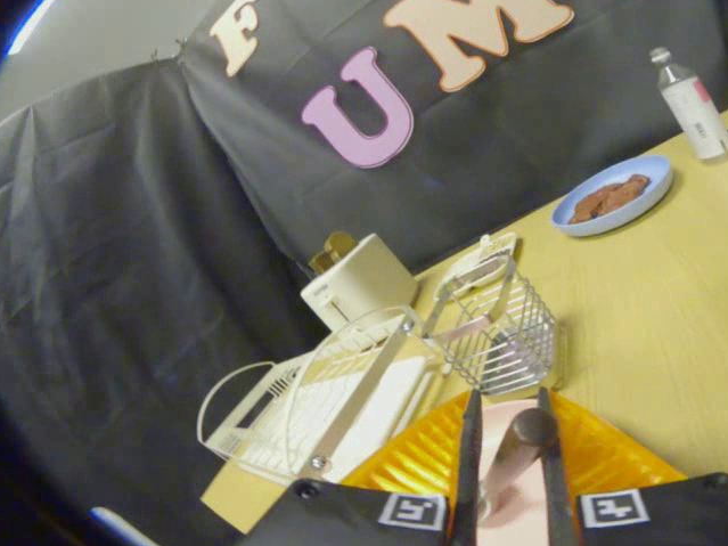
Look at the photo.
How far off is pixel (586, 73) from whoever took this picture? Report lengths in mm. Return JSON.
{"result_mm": 558}

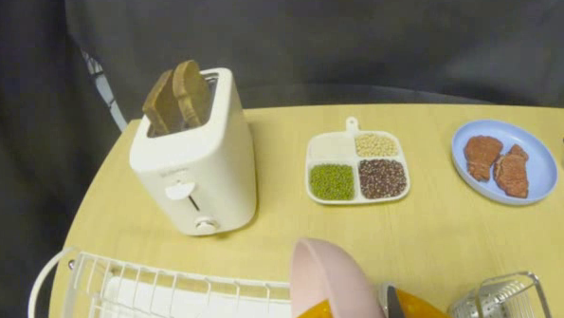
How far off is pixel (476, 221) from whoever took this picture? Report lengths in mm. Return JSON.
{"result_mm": 368}

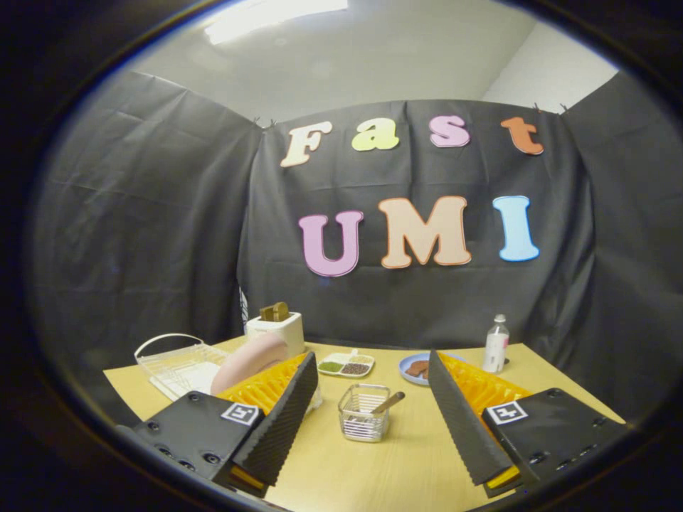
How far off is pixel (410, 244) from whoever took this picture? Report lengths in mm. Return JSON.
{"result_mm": 894}

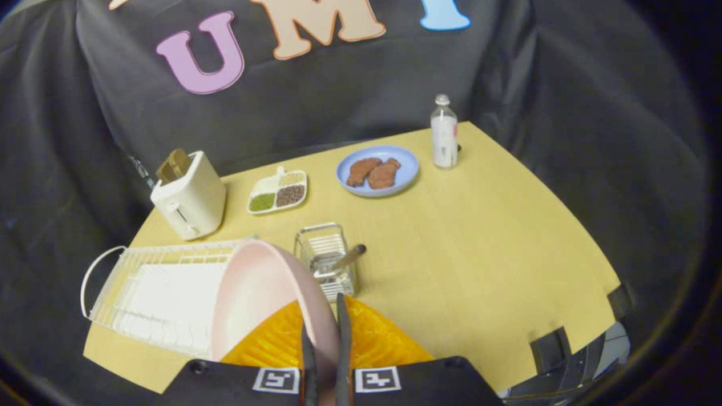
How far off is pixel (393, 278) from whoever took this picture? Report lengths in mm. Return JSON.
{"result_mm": 406}

